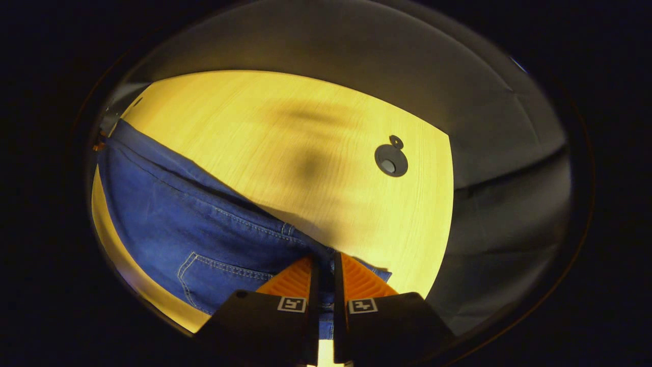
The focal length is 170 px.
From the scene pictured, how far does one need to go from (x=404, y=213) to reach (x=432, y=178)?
96 millimetres

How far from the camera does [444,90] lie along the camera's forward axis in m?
0.159

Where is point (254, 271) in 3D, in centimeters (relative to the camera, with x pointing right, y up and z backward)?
(-7.3, -9.6, -13.3)

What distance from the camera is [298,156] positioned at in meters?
0.196

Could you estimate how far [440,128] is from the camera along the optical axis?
26.8cm

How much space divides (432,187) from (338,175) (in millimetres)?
158

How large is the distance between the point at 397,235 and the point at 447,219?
111mm

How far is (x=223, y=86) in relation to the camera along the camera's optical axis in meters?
0.217

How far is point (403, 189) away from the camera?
0.209m

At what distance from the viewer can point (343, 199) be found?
189 millimetres

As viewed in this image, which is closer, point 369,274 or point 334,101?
point 369,274

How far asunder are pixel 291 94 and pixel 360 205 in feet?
0.754

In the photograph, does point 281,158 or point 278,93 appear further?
point 278,93

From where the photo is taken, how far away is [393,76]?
18.0 cm

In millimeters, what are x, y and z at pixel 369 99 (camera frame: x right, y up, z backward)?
(80, 189, -258)

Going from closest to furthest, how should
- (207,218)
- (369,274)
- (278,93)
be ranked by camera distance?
(369,274) → (207,218) → (278,93)

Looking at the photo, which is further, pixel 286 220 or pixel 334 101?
pixel 334 101

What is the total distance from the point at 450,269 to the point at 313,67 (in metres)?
0.720

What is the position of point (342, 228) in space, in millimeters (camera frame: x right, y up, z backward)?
(18, -52, -177)

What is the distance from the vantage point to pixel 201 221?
0.450ft

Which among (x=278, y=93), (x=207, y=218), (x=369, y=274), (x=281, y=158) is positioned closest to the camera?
(x=369, y=274)

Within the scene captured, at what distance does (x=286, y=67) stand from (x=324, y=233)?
316 millimetres

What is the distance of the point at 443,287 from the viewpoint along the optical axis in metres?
0.340
